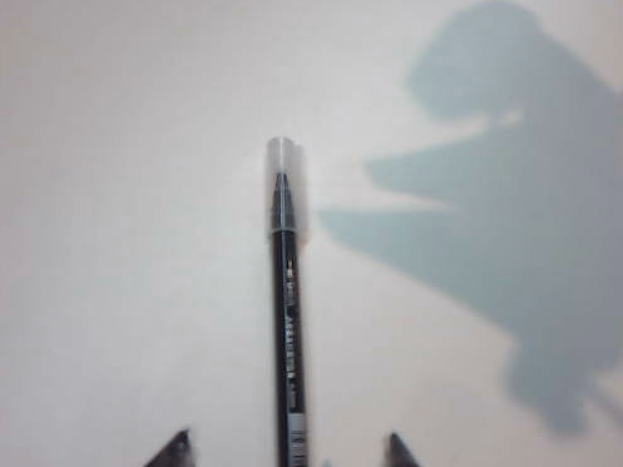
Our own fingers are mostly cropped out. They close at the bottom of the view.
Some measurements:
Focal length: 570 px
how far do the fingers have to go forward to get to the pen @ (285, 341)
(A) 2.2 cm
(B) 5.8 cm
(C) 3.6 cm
B
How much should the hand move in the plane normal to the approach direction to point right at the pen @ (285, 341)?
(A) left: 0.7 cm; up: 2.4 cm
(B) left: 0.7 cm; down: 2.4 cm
B
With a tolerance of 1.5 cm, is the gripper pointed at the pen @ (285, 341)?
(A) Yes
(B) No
B
